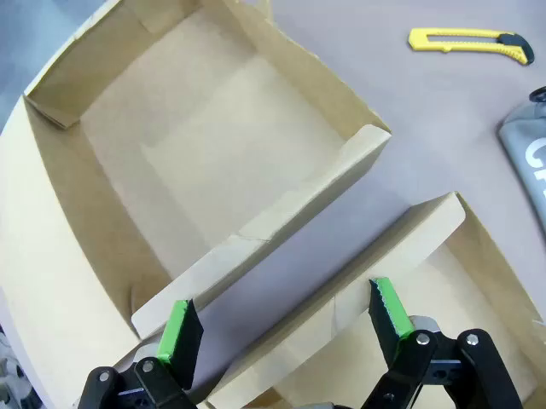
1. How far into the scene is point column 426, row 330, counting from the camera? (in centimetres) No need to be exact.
9 centimetres
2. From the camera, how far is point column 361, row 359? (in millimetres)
227 millimetres
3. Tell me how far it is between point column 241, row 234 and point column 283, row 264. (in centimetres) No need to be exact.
10 centimetres
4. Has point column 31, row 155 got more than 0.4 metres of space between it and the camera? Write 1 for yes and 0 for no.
0
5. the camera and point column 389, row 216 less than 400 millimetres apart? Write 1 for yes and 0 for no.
1
